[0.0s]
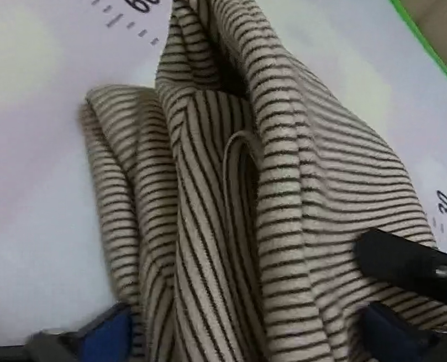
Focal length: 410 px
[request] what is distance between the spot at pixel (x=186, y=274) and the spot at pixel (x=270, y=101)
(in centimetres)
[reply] I'd say 5.6 cm.
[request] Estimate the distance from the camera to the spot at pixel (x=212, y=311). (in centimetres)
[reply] That's 11.6 cm.
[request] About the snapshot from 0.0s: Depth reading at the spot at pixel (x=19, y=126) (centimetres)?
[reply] Maybe 17.0 cm.
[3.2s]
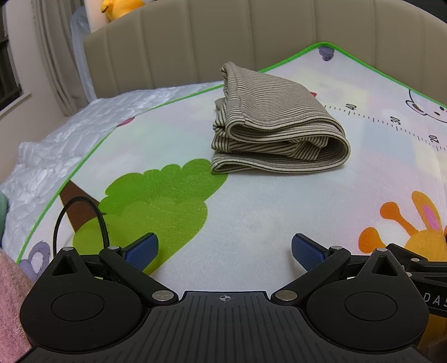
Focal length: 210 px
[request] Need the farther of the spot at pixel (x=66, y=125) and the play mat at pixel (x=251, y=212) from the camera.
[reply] The spot at pixel (x=66, y=125) is deeper.
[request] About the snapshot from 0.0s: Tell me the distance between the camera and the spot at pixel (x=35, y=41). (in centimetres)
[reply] 20.4 cm or so.
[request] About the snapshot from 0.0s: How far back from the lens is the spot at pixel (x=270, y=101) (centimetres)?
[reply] Around 11.4 cm.
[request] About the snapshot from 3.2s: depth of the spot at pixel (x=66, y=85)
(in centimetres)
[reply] Its depth is about 110.9 cm.
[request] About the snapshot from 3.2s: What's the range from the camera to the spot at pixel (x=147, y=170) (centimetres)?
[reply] Its depth is about 26.4 cm.
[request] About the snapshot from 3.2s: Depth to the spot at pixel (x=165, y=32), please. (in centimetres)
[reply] The camera is 52.9 cm from the spot at pixel (x=165, y=32).
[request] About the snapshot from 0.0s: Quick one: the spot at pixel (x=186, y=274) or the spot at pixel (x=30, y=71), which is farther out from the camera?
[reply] The spot at pixel (x=30, y=71), it's more distant.
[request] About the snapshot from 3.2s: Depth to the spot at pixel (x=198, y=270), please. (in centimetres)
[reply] About 15.2 cm.
